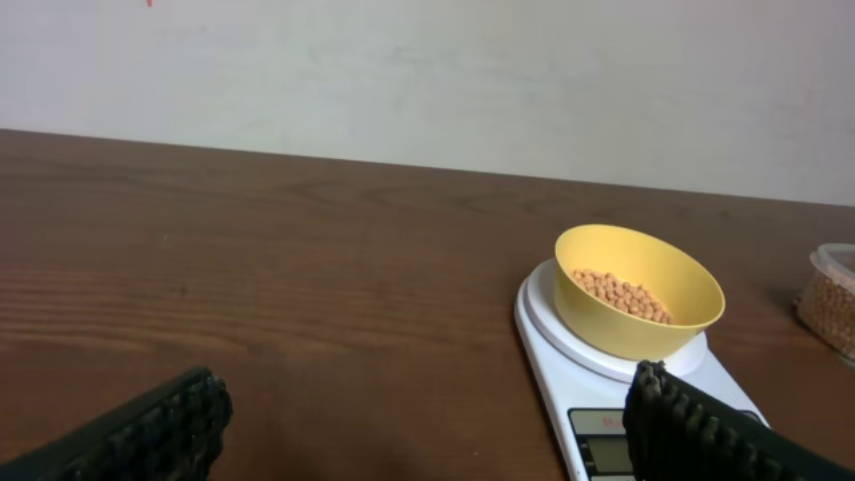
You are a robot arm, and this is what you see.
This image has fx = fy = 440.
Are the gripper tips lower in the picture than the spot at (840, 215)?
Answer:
yes
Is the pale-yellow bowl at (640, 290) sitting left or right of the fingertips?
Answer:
right
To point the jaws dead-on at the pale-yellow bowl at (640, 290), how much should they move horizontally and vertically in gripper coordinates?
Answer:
right: 0.172 meters, then down: 0.121 meters
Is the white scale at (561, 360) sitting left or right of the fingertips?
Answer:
right
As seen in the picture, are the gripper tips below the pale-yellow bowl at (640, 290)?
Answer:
yes
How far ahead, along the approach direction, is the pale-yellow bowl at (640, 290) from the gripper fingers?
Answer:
approx. 0.232 meters
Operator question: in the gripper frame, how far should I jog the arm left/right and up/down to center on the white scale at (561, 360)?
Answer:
right: 0.092 meters, then down: 0.138 meters
